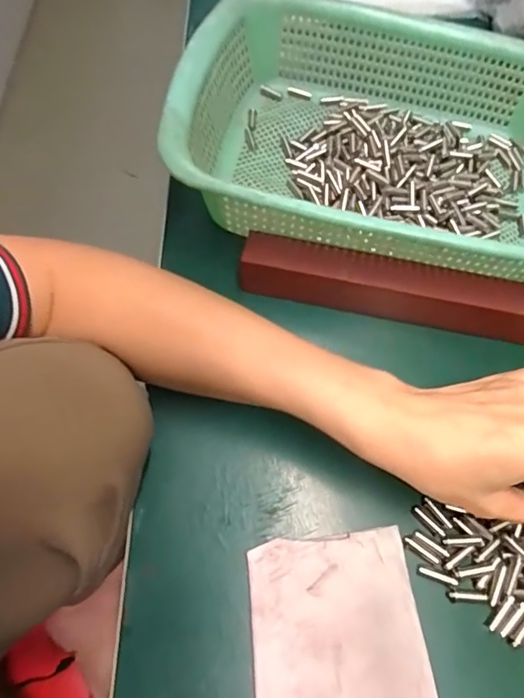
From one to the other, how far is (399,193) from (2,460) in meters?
0.294

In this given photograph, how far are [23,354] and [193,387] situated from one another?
83 mm

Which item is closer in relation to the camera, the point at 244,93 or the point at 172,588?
the point at 172,588

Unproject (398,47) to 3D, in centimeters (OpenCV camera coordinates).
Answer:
(11.1, -24.6, 37.2)

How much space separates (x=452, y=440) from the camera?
22.9 cm

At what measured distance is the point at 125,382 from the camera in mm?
242

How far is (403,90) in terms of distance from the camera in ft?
1.311

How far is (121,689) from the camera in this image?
25.3cm

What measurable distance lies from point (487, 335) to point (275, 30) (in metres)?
0.294

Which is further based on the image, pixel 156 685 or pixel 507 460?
pixel 156 685

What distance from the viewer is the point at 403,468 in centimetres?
23.8

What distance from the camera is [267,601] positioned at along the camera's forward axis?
0.262m

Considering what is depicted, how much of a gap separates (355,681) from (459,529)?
0.093 meters

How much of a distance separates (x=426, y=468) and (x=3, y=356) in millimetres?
200

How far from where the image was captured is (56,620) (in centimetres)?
45.6

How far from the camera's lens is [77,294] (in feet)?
0.869

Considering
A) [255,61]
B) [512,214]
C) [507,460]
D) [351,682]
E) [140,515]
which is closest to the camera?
[507,460]

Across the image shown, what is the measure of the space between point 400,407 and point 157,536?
14.6 cm

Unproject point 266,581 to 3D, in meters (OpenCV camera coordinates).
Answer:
(0.005, 0.120, 0.266)

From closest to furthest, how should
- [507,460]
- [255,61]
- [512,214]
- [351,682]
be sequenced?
1. [507,460]
2. [351,682]
3. [512,214]
4. [255,61]

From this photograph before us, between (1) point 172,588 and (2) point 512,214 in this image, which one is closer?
(1) point 172,588

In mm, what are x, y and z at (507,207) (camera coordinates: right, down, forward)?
(196, -113, 361)

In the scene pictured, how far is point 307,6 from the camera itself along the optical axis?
14.35 inches
